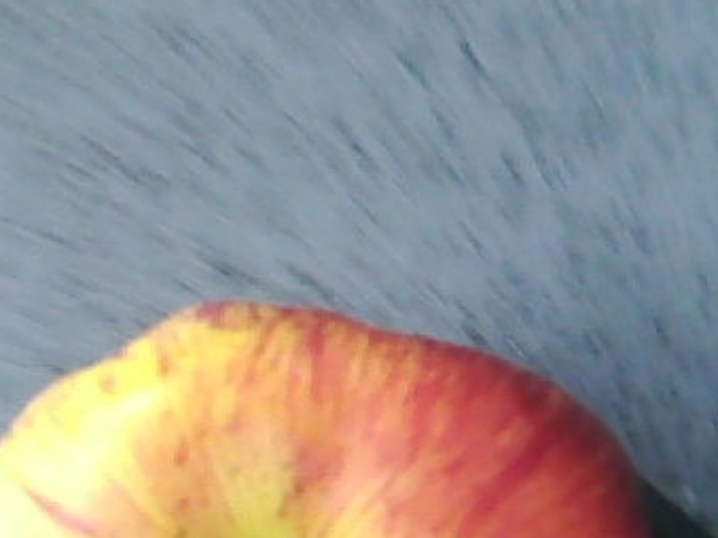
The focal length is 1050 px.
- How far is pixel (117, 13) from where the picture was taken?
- Relative to the camera, pixel (117, 13) sits at a depth of 205 millimetres.
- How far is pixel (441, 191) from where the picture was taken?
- Relative to the camera, pixel (441, 191) sits at a depth of 194 millimetres.
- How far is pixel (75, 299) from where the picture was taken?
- Relative to the camera, pixel (75, 299) sits at a depth of 197 millimetres.
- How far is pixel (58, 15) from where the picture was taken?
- Relative to the camera, pixel (58, 15) sits at a depth of 206 millimetres.
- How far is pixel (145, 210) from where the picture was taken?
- Relative to the camera, pixel (145, 210) sits at a depth of 199 millimetres.
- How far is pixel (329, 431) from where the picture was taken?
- Relative to the camera, pixel (329, 431) sits at a depth of 84 millimetres.
